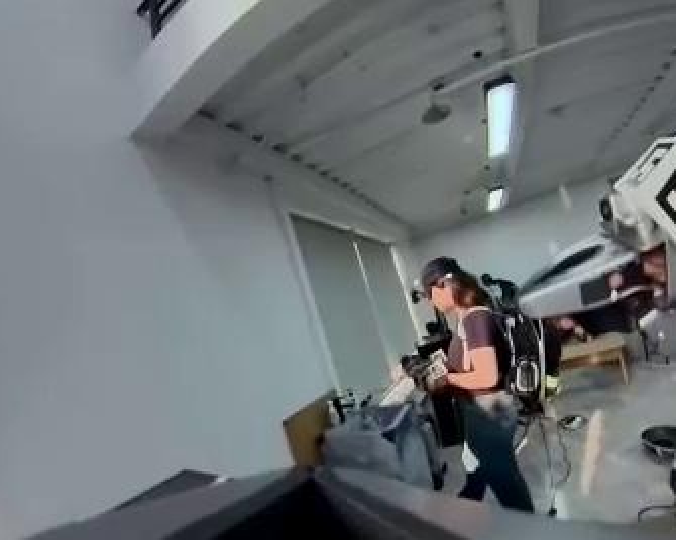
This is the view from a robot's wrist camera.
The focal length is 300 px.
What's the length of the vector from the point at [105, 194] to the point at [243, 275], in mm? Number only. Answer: 825
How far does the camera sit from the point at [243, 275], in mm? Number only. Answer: 1683
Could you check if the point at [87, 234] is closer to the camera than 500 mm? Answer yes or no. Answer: no
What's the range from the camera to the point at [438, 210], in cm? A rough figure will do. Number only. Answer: 457
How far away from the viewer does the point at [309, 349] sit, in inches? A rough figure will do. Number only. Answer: 79
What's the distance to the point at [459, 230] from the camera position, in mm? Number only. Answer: 4545
